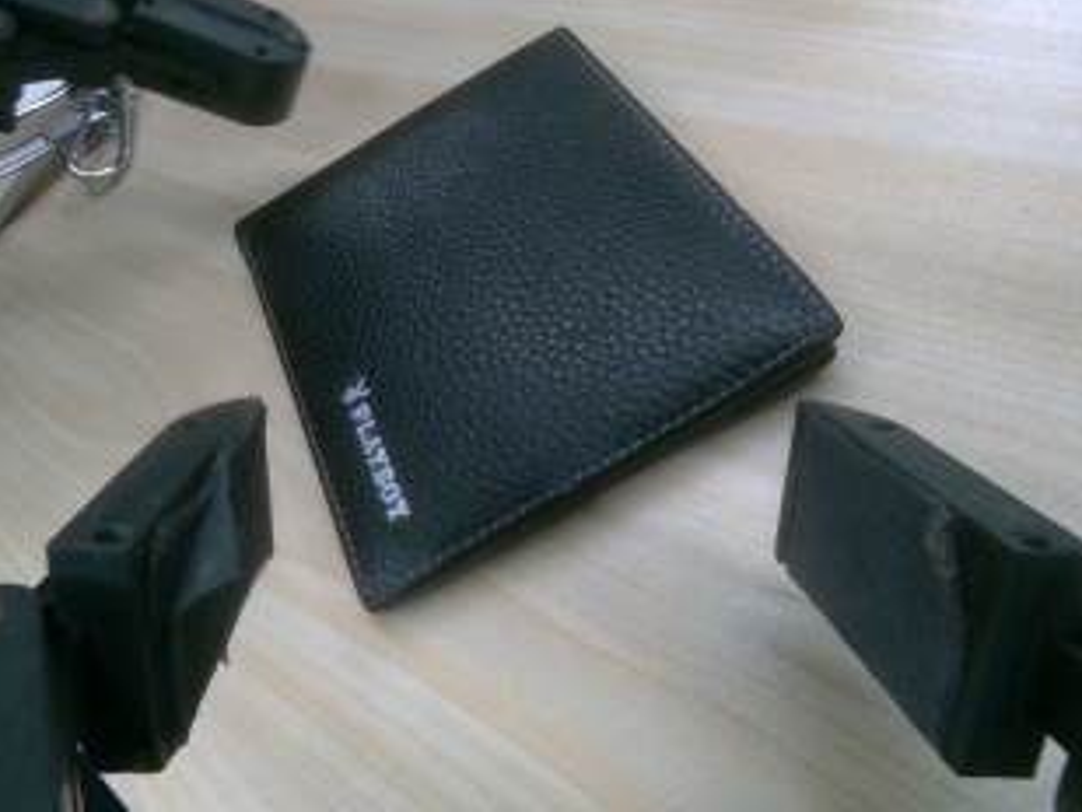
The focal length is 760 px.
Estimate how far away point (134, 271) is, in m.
0.236
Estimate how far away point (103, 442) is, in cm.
20.3
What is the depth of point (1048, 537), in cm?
6.4
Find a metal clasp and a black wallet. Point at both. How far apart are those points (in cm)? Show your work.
Metal clasp: at (71, 120), depth ≈ 28.2 cm
Black wallet: at (533, 299), depth ≈ 16.2 cm
Offset in the image plane ≈ 17.9 cm
Depth offset = 28.2 − 16.2 = 12.0 cm
Distance = √(offset in the image plane² + depth offset²) = √(17.9² + 12.0²) = 21.6 cm
